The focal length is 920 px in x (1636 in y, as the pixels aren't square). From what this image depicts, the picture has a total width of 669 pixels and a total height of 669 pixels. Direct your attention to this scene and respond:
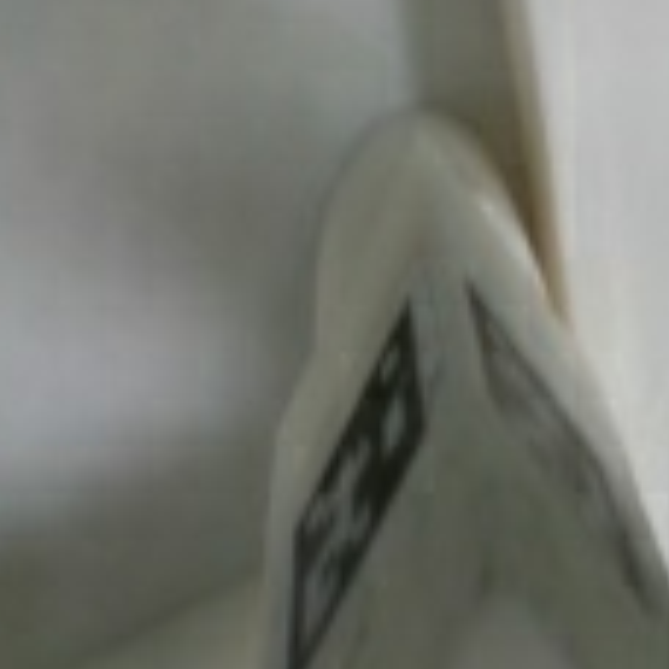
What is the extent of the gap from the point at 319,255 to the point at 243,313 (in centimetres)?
1.4

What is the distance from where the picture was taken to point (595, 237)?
0.121 metres

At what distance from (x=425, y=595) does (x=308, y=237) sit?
0.086 meters

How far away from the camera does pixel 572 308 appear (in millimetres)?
123

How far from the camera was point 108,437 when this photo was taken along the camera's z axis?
0.154 m

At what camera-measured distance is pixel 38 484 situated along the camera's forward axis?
15.6 cm

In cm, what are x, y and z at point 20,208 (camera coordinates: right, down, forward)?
(-4.8, -1.1, 14.7)

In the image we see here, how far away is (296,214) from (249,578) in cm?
3.6

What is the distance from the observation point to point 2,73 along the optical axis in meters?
0.143

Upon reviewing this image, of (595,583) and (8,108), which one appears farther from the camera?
(8,108)

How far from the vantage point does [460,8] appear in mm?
140

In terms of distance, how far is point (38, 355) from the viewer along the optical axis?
0.152m

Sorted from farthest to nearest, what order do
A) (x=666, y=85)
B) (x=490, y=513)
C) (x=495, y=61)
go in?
(x=495, y=61) > (x=666, y=85) > (x=490, y=513)

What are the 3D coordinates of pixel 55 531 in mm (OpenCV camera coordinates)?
(-46, 18, 157)

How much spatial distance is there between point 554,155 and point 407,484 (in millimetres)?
52

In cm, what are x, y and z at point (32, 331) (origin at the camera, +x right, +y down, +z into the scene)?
(-4.8, 0.0, 15.1)

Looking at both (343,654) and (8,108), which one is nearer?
(343,654)

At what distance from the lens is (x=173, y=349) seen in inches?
5.95

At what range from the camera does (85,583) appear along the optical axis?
0.522 feet

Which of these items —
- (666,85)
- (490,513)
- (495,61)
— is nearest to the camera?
(490,513)

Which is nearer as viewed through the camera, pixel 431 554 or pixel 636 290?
pixel 431 554

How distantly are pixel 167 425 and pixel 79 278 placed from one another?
1.9cm
